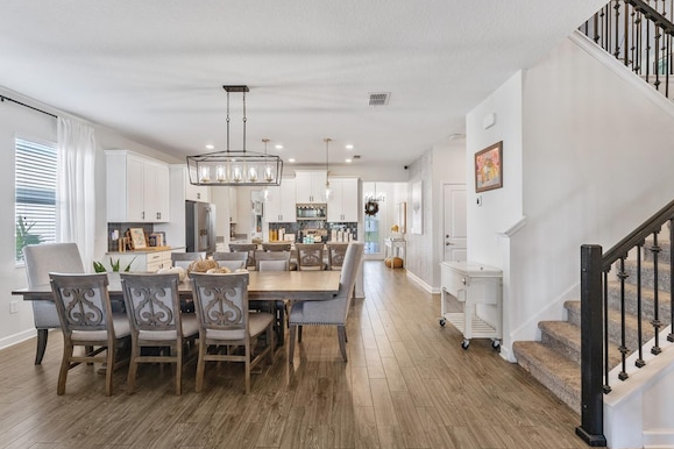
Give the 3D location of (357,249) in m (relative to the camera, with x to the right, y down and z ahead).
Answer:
(0.21, 0.25, 3.51)

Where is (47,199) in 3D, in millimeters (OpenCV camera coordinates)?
(-3649, -316, 4579)

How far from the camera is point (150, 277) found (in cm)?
274

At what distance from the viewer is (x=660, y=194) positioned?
328 cm

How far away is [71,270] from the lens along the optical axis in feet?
12.5

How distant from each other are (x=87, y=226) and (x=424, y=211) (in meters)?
5.79

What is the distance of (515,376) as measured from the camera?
120 inches

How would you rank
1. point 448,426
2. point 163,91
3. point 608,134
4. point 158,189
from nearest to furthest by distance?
point 448,426 < point 608,134 < point 163,91 < point 158,189

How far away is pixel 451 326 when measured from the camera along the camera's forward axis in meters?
4.48

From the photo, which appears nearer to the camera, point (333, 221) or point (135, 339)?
point (135, 339)

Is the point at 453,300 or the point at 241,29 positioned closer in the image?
the point at 241,29

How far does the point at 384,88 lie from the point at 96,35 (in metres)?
2.56

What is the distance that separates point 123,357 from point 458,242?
5449 mm

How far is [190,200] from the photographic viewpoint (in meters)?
6.89

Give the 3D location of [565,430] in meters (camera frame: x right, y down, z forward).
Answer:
(1.45, 1.31, 2.23)

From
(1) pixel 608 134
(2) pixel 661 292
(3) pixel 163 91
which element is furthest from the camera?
(3) pixel 163 91

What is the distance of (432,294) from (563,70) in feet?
13.8

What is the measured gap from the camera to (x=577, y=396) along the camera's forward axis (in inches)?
93.0

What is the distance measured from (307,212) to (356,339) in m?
4.88

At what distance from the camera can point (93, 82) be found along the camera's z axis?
11.9 feet

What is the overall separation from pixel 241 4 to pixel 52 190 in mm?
3965

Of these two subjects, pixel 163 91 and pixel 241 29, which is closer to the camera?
pixel 241 29

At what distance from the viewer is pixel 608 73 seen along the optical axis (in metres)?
3.28
